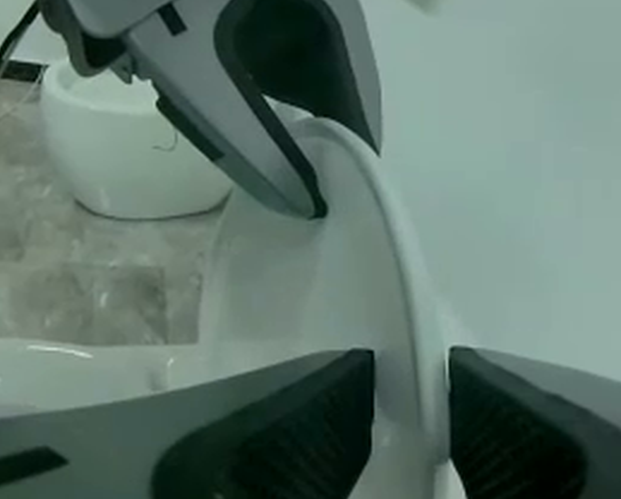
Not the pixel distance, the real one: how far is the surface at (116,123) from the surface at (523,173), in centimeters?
about 93.0 centimeters
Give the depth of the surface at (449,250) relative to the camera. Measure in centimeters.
about 57.3 centimeters
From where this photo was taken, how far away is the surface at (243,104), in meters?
about 0.124 meters
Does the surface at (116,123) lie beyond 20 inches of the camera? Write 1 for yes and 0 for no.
1
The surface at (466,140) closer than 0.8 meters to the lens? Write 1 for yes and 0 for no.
1
